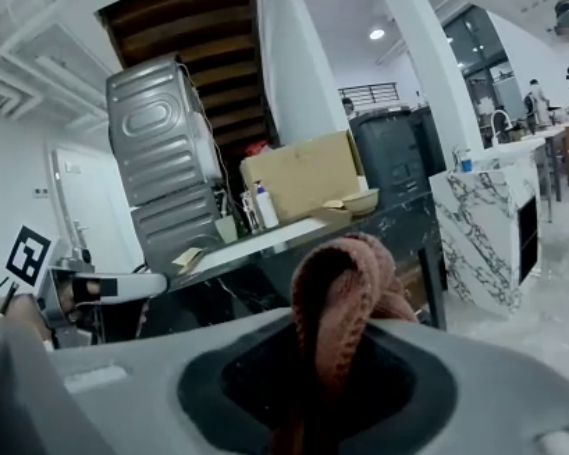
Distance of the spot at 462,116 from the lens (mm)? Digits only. 1029
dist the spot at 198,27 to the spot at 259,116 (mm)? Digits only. 1230
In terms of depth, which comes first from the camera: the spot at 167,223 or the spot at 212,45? spot at 167,223
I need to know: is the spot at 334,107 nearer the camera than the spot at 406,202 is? no
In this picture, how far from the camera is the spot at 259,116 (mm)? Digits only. 2418
